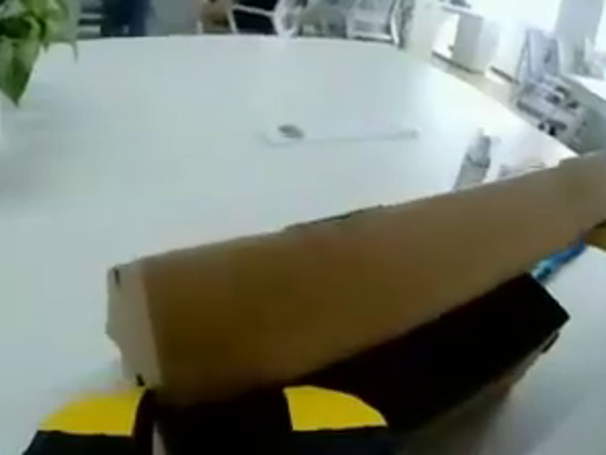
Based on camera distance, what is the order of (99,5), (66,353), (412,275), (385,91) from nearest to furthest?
(412,275)
(66,353)
(385,91)
(99,5)

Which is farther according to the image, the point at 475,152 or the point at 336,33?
the point at 336,33

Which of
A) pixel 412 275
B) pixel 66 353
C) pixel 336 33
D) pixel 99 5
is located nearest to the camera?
pixel 412 275

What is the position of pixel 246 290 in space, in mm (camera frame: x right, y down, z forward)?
(-15, 17, 114)

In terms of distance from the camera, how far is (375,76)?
98.3cm

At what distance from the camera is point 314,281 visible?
0.408ft

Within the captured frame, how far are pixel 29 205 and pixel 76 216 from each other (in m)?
0.058

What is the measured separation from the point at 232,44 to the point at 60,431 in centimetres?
107.1

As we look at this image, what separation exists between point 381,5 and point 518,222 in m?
3.223

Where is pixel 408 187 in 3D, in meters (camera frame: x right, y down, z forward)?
(0.144, -0.052, 0.573)

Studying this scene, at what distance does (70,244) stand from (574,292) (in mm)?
568

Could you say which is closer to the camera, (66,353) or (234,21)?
(66,353)

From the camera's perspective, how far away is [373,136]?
2.250 feet

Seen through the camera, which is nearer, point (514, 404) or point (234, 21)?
point (514, 404)

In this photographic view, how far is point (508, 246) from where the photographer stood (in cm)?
17.4

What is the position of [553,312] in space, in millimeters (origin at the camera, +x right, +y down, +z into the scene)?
(196, 67, 289)

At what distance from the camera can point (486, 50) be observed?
451.2 centimetres

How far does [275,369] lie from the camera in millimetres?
114

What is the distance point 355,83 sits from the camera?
35.60 inches

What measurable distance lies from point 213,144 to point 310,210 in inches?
6.97

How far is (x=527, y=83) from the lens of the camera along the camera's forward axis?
9.087 feet

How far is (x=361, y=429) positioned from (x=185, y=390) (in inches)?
1.83

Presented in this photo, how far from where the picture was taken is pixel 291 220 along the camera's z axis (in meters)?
0.464
